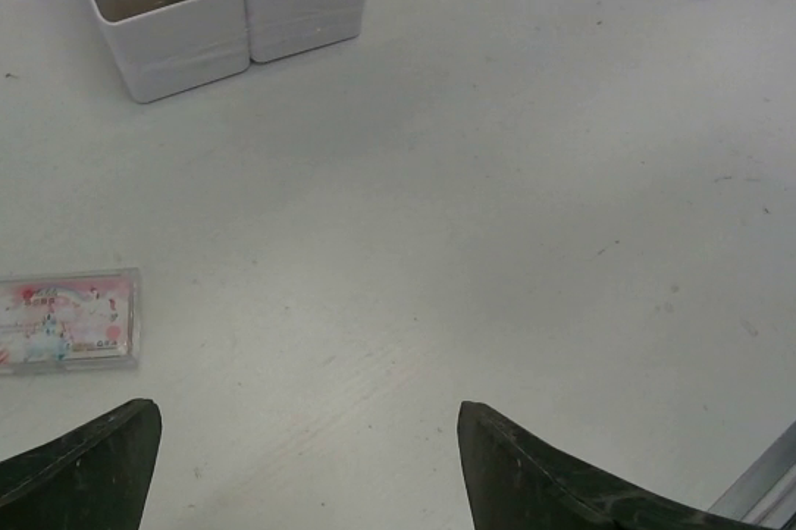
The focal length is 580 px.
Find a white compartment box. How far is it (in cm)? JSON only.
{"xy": [176, 41], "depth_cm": 38.2}
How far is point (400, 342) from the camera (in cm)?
36.5
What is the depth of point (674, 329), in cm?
37.3
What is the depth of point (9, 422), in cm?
34.0
